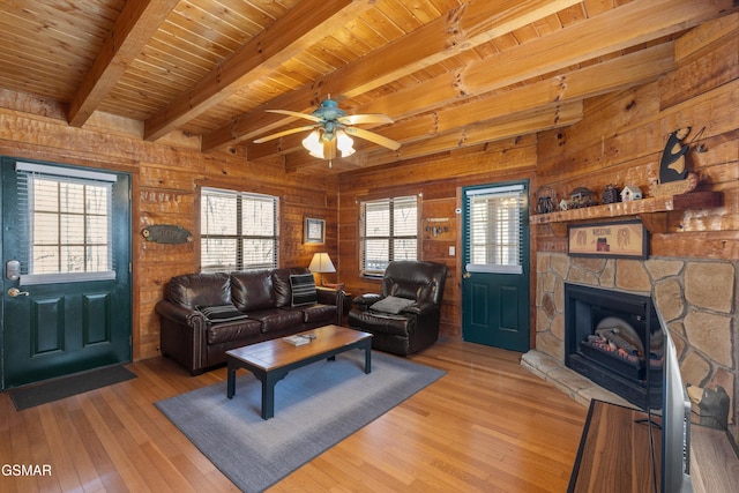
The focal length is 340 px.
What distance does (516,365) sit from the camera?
12.3 ft

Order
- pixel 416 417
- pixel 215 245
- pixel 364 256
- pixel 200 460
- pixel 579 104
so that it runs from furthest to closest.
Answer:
pixel 364 256
pixel 215 245
pixel 579 104
pixel 416 417
pixel 200 460

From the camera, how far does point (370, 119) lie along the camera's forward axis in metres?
2.46

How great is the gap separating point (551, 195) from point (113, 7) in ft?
13.2

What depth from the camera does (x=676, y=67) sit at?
2.35m

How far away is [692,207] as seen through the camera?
2082 mm

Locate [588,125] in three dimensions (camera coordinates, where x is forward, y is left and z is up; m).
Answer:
(3.23, -2.06, 1.14)

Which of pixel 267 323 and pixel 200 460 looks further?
pixel 267 323

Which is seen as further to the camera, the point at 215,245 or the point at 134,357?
the point at 215,245

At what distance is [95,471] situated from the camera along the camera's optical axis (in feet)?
6.61

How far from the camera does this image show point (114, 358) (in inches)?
147

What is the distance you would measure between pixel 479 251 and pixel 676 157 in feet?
8.08

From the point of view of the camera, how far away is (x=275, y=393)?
3059 millimetres

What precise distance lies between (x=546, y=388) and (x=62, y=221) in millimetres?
4957

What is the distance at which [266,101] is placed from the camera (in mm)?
3312

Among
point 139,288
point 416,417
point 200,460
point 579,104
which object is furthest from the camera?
point 139,288

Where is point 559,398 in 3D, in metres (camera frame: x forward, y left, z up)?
(2.95, -1.63, -1.31)

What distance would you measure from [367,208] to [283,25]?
150 inches

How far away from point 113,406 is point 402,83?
3.60 m

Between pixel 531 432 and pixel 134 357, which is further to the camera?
pixel 134 357

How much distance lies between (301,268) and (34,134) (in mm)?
3248

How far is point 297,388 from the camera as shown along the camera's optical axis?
3137 millimetres

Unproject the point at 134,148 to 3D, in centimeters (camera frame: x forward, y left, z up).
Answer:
(385, 264, 110)
